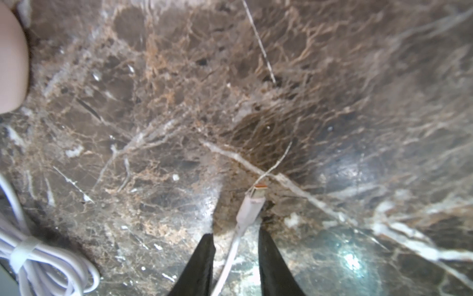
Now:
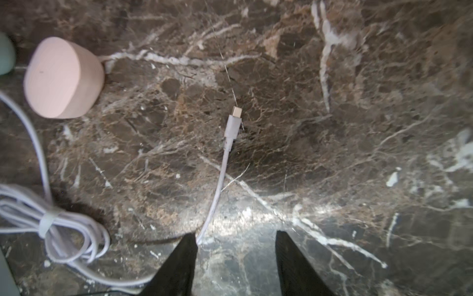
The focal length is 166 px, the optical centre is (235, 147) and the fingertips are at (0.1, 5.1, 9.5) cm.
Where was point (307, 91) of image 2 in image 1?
out of view
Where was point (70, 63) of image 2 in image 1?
out of view
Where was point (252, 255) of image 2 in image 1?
[304, 276]
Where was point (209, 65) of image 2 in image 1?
out of view
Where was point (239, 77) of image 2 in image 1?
out of view
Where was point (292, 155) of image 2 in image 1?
[377, 116]
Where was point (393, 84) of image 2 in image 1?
out of view
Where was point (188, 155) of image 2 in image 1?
[184, 143]
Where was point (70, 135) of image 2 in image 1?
[19, 138]
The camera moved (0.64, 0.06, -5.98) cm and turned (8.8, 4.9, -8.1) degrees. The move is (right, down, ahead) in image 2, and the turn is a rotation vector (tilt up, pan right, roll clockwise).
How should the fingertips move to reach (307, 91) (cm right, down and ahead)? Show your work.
Same point in image 1: out of view, so can't triangulate
Estimated depth: about 12.4 cm
Right of the camera: about 5.4 cm
Down from the camera: about -3.9 cm
From the fingertips = (right, down, depth) - fingertips = (5.4, -3.9, 12.4) - (0.1, 5.1, 9.5) = (5.3, -9.0, 2.9) cm
Is that point where the fingertips would close? no
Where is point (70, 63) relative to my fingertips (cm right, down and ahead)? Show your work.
Same point in image 1: out of view, so can't triangulate
Estimated depth: about 12.0 cm
Right of the camera: about -12.0 cm
Down from the camera: about -5.7 cm
From the fingertips = (right, down, depth) - fingertips = (-12.0, -5.7, 12.0) - (0.1, 5.1, 9.5) = (-12.1, -10.8, 2.5) cm
Is that point where the fingertips would close? no
